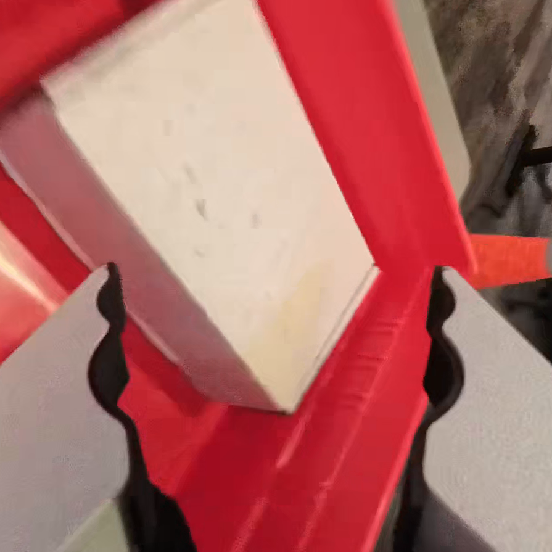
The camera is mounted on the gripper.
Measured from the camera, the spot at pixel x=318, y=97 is 237 mm away.
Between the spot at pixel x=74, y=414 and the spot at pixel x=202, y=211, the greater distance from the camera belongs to the spot at pixel x=202, y=211.
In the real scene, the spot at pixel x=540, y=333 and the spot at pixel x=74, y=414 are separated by 3252 mm, point to point.
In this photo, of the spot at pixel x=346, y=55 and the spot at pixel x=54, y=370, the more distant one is the spot at pixel x=346, y=55.
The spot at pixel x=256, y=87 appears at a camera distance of 213 mm.
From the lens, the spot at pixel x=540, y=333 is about 2891 mm away.
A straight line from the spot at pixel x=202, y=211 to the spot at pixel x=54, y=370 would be 108 mm long.
